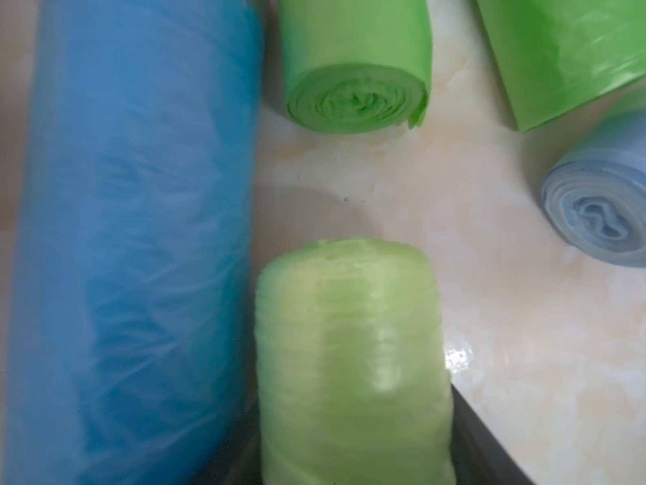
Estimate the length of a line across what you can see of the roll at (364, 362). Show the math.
Actual span ≈ 4.5 cm
Edges: (257, 368), (445, 359)
Apparent span = √((445 − 257)² + (368 − 359)²) = 188 px
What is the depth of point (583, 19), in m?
0.070
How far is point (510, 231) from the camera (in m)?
0.107
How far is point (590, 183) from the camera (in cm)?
8.2
